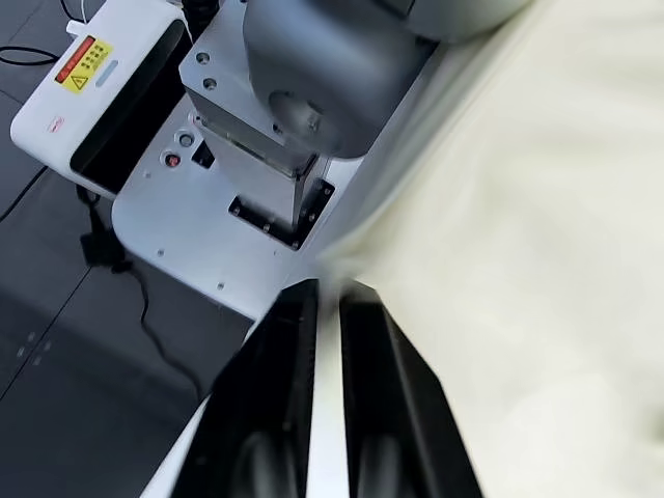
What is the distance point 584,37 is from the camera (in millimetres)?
163

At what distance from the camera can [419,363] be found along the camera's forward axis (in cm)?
6.6

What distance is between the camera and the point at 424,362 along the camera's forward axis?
0.219ft

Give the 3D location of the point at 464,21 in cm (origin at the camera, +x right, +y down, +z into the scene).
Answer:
(3.7, -6.9, 8.8)

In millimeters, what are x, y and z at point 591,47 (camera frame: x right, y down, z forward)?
(139, -117, 164)

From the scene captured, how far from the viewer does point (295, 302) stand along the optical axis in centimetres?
7.6

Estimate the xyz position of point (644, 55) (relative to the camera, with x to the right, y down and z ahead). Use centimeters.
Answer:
(16.9, -11.4, 16.4)

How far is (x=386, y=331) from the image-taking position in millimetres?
70

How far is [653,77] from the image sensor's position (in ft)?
0.543

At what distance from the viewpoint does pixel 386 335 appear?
0.228 ft

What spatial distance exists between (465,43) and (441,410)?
0.110 metres

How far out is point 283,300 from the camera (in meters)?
0.077

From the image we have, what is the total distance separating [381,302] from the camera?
0.257 feet
